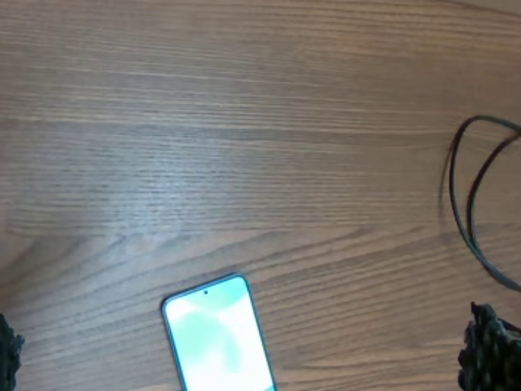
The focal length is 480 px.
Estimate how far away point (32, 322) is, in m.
0.348
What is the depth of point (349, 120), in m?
0.478
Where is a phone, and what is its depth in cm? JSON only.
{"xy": [211, 324], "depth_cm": 39.0}
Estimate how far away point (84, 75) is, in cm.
38.1
